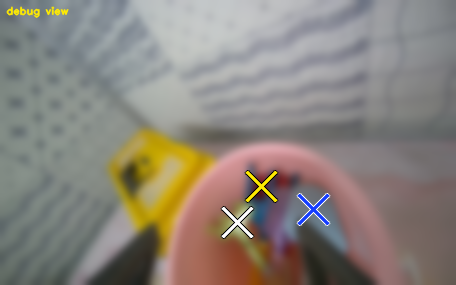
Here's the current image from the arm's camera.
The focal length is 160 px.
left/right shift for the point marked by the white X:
Right 16 mm
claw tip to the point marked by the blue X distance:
138 mm
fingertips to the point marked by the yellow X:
165 mm
